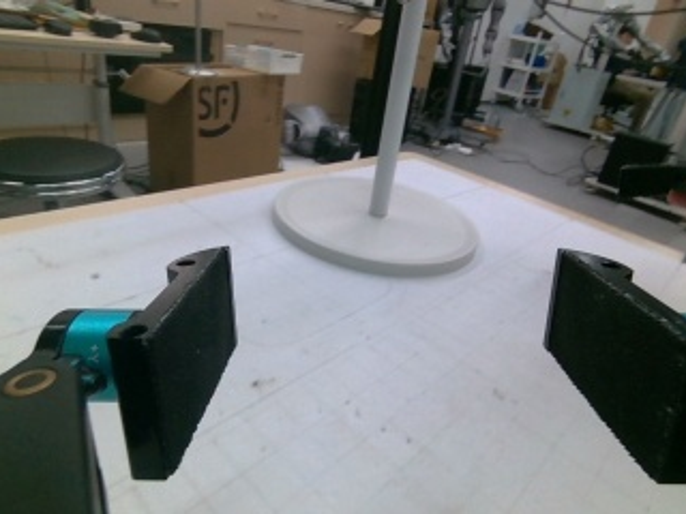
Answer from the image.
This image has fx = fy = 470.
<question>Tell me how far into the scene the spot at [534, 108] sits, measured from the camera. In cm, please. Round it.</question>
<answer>547 cm.</answer>
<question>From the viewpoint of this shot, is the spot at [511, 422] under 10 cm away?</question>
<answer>No.</answer>
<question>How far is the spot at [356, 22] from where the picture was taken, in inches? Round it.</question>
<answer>127 in.</answer>
